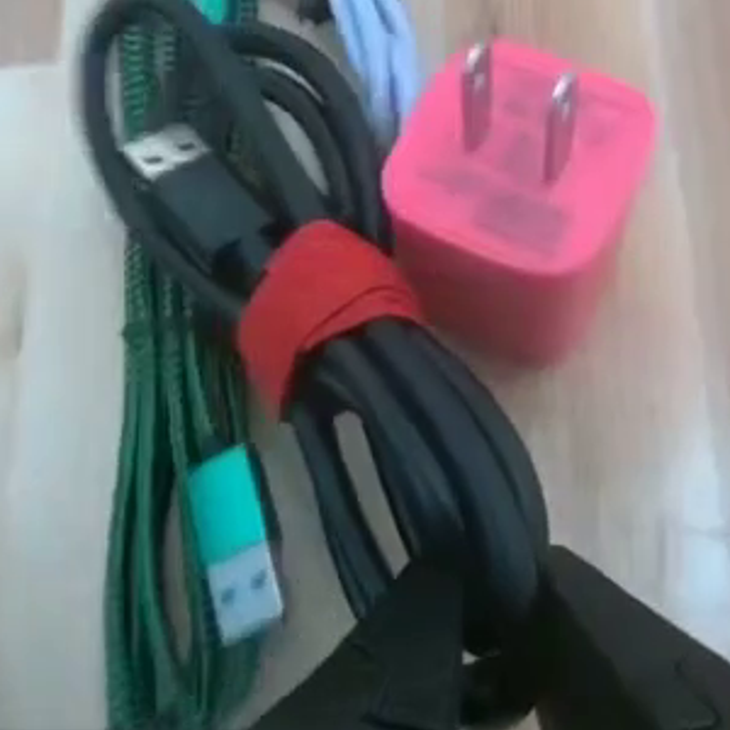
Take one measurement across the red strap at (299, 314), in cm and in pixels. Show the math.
Real size ~ 2.6 cm
Edges: (241, 352), (389, 258)
Size in the image = sqrt((389 - 241)**2 + (352 - 258)**2) = 175 px
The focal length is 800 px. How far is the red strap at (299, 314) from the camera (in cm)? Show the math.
Depth = focal length * real size / size in the image = 800 * 2.6 / 175 = 11.9 cm
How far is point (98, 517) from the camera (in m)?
0.147
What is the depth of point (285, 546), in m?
0.142
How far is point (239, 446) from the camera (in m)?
0.131
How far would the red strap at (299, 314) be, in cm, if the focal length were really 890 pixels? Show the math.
Depth = focal length * real size / size in the image = 890 * 2.6 / 175 = 13.2 cm
